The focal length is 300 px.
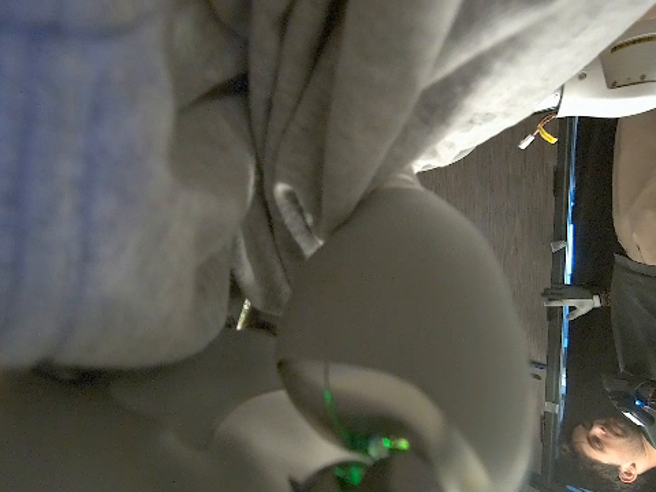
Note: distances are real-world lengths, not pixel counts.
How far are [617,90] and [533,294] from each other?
5.789ft

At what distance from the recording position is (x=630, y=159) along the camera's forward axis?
1.168 metres

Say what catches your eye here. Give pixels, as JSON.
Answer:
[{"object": "person", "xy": [652, 424]}]

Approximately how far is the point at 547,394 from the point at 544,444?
0.284 m

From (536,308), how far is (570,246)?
379 millimetres

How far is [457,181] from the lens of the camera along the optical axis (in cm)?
199.4

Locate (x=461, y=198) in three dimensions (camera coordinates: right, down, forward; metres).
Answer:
(0.828, -0.272, 1.993)

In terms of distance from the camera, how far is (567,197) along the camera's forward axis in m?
1.732

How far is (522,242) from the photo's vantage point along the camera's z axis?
6.218 ft

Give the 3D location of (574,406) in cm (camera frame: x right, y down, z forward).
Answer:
(133.9, 81.5, 175.8)

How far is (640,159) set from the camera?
114.2 centimetres

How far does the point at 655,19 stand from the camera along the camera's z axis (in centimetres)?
38.9

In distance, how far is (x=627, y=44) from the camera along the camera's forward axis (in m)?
0.396

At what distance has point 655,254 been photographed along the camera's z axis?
1.098 m
